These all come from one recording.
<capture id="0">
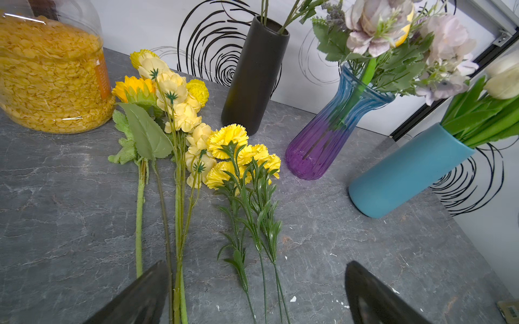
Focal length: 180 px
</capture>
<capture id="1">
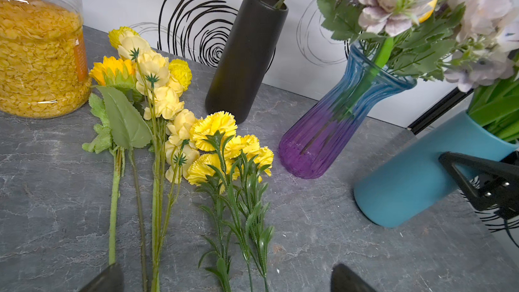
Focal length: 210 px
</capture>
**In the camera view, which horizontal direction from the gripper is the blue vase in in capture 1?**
Right.

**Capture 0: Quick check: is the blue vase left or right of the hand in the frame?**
Right.

